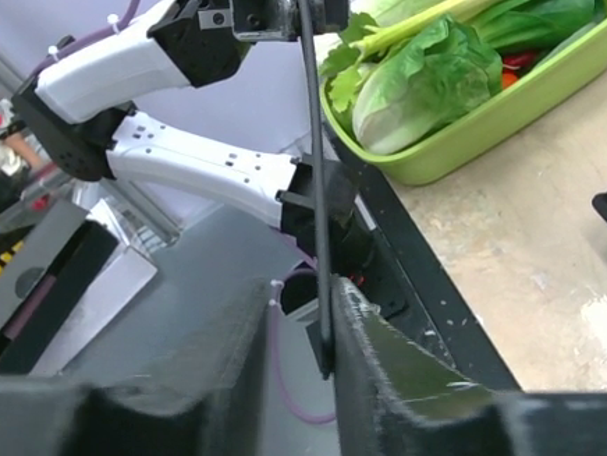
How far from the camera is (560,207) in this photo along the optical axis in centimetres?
55.8

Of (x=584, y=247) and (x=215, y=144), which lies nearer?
(x=584, y=247)

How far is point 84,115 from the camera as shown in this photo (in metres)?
0.522

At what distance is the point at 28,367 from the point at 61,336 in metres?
0.061

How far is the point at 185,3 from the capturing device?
0.395 m

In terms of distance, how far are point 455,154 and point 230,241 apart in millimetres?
348

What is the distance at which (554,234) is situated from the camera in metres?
0.542

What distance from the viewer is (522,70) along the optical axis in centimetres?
64.1

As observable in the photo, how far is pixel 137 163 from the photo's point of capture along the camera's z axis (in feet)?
1.854

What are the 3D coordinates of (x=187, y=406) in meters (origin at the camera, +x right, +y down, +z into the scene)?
(-0.013, 0.021, 0.063)

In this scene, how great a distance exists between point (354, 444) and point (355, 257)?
1.695ft

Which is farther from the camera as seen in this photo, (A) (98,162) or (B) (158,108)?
(B) (158,108)

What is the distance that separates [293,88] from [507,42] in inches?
12.60

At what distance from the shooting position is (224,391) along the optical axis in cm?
8.3

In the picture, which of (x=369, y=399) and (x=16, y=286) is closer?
(x=369, y=399)

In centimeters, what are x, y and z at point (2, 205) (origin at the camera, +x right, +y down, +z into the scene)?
(-81.2, -6.0, 146.2)

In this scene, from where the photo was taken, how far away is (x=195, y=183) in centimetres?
56.9
